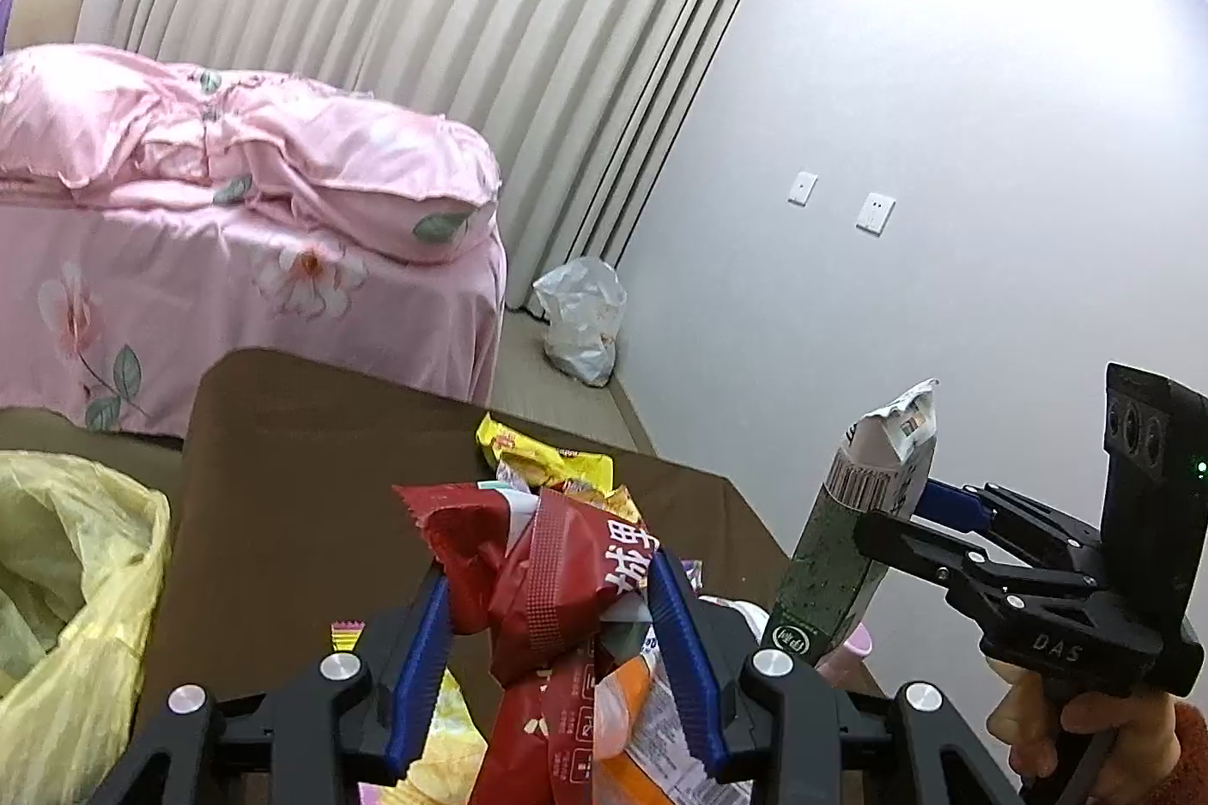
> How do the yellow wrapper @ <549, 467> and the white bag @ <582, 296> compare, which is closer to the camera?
the yellow wrapper
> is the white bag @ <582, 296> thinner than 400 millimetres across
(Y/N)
Y
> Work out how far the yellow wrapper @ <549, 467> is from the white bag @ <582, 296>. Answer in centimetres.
151.5 centimetres
